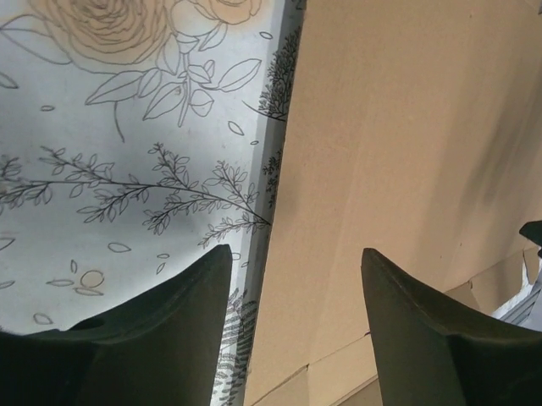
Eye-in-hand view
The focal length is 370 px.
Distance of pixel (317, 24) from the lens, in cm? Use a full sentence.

Along the camera's viewing axis, pixel (317, 24) is 14.5 cm out.

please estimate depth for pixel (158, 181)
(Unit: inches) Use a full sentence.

The camera sees pixel (158, 181) at a depth of 5.4 in.

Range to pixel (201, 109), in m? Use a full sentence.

The distance from the camera to pixel (201, 109) is 0.136 m.

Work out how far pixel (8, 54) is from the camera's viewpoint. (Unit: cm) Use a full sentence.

The estimated depth of pixel (8, 54) from the camera is 10.1 cm.

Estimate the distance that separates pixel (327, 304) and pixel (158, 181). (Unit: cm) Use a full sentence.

Pixel (327, 304) and pixel (158, 181) are 14.3 cm apart.

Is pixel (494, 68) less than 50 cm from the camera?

yes

